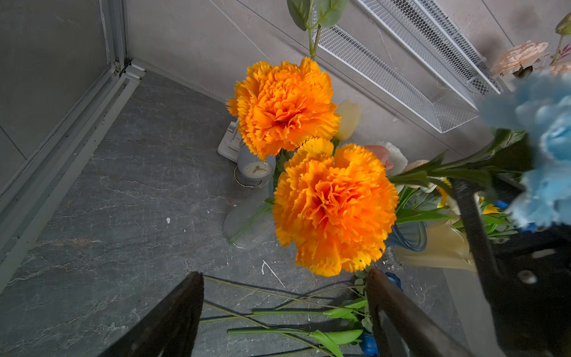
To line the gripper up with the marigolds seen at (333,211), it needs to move 26 millimeters right.
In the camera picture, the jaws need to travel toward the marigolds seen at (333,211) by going up.
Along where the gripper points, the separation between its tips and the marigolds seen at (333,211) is 24 millimeters.
